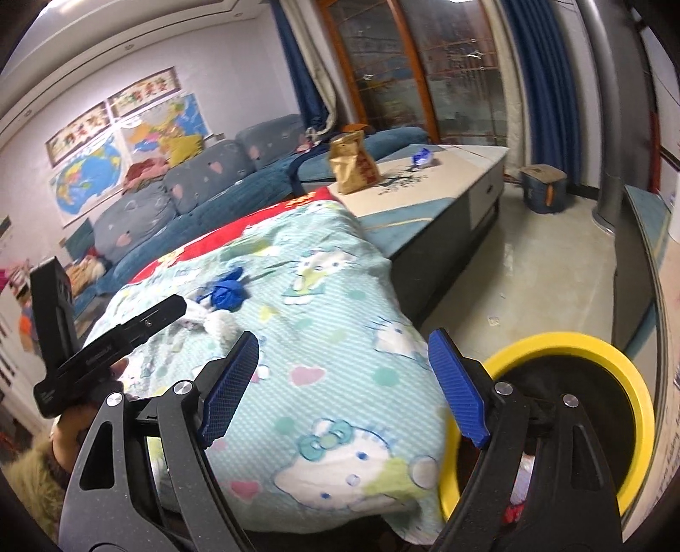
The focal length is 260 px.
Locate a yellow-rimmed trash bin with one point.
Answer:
[595, 345]

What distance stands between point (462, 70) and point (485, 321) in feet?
6.757

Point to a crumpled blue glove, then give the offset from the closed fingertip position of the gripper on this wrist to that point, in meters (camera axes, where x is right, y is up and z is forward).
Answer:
(227, 292), offset (-0.176, 0.002, 0.253)

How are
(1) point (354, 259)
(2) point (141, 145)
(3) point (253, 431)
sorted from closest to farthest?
(3) point (253, 431), (1) point (354, 259), (2) point (141, 145)

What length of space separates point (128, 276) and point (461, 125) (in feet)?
10.057

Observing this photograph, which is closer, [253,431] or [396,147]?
[253,431]

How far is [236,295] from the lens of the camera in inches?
15.17

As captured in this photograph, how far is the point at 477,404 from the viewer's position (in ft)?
0.211

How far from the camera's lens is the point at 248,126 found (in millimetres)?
2792

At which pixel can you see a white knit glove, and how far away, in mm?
(217, 323), 300 mm

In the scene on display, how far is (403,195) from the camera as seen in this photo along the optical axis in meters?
0.915

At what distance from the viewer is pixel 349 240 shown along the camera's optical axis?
0.426 metres

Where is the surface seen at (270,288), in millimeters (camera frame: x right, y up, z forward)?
(-105, -27, 391)

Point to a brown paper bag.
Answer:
(354,166)

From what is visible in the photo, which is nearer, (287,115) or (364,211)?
(364,211)

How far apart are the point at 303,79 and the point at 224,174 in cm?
132.6

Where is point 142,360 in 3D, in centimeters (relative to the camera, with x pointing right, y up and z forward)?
(-33.2, -15.2, 33.0)

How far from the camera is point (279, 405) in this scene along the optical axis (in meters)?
0.220

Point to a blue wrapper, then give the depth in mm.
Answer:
(420,157), 1127 mm

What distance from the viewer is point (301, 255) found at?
41.1 cm

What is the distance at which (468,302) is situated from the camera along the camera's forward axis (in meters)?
0.953

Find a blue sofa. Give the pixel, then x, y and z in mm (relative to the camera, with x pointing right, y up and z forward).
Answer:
(191, 191), at (-1510, 806, 2267)

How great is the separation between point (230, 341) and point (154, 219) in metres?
2.503
